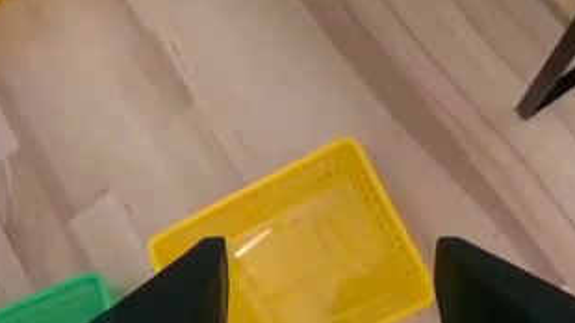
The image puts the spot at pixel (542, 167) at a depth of 40.7 cm.
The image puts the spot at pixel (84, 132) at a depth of 47.7 cm.
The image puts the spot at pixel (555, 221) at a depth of 40.0 cm.
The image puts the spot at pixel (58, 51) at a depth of 49.5 cm.
